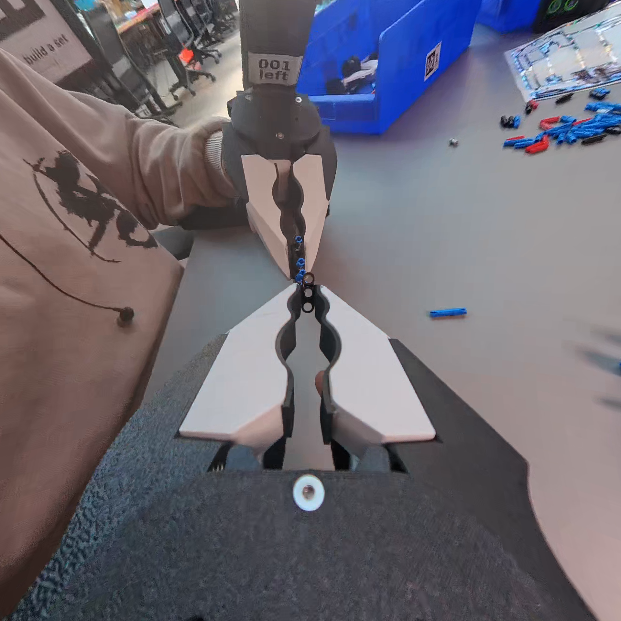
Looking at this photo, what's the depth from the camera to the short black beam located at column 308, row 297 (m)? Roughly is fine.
around 0.14 m

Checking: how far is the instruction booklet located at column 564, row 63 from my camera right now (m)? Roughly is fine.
around 0.32 m

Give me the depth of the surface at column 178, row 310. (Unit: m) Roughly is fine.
around 0.29 m

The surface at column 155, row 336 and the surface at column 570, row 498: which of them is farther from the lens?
the surface at column 155, row 336

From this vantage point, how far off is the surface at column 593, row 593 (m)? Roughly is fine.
around 0.11 m

